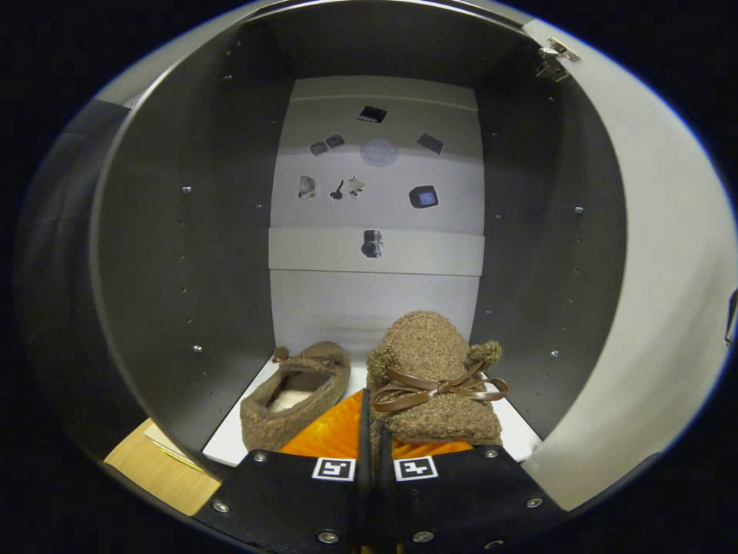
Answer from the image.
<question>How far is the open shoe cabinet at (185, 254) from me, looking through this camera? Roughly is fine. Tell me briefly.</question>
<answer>The distance from the camera to the open shoe cabinet at (185, 254) is 0.18 meters.</answer>
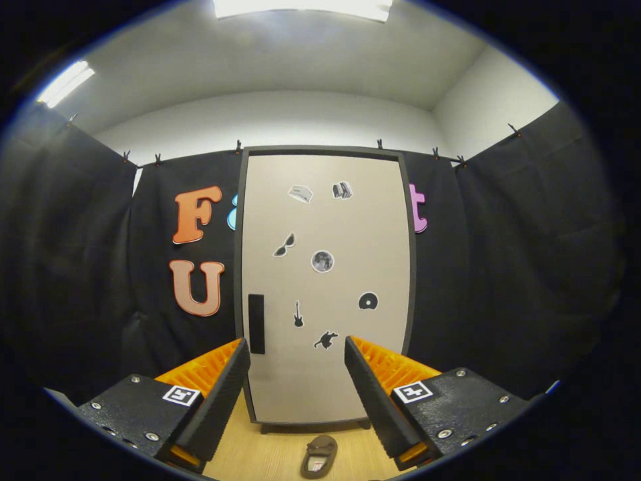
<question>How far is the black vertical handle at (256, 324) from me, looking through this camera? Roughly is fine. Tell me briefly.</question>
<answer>The distance from the camera to the black vertical handle at (256, 324) is 0.36 meters.</answer>
